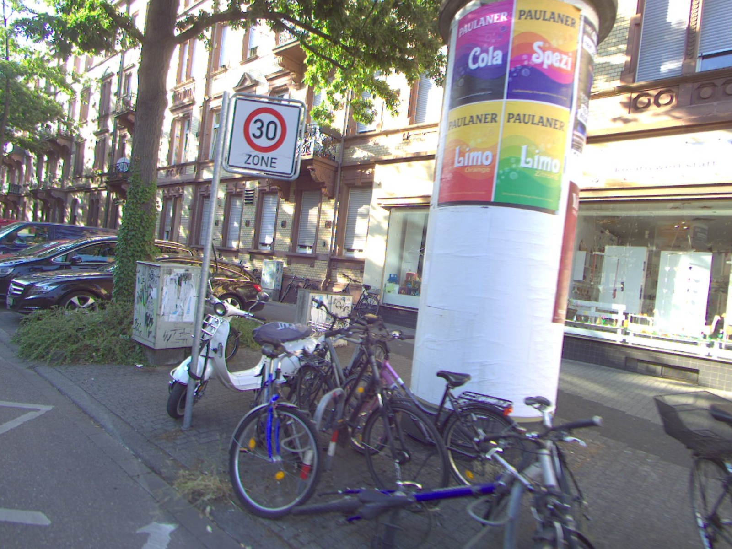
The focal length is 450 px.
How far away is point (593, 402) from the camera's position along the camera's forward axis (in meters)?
6.11

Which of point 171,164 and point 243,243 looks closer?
point 243,243

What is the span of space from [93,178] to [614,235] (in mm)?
30465

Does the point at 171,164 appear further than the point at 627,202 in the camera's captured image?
Yes

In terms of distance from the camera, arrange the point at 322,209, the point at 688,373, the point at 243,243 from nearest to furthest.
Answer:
1. the point at 688,373
2. the point at 322,209
3. the point at 243,243

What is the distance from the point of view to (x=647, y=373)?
27.3ft

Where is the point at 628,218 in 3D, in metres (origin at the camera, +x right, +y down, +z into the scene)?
(6.43, -1.31, 10.90)

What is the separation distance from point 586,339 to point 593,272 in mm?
2223

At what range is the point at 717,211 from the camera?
796 centimetres

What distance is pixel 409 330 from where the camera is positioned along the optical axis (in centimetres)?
1180

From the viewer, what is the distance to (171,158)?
22806 millimetres

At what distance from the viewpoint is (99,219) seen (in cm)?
2853

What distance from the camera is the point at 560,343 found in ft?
13.0

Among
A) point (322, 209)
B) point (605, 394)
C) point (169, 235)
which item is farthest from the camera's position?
point (169, 235)

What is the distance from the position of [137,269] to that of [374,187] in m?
8.26

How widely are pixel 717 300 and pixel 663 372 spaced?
22.5 feet

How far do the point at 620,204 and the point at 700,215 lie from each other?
1.38 m

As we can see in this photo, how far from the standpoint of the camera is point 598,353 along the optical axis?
28.9 ft

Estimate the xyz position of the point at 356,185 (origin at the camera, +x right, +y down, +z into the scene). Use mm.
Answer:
(-303, -2651, 14052)

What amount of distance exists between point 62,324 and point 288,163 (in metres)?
4.48

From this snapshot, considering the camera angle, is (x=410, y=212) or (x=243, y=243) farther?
(x=243, y=243)

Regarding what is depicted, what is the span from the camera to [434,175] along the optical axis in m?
4.38

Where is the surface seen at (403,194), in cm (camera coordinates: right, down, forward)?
(105, -211, 1248)
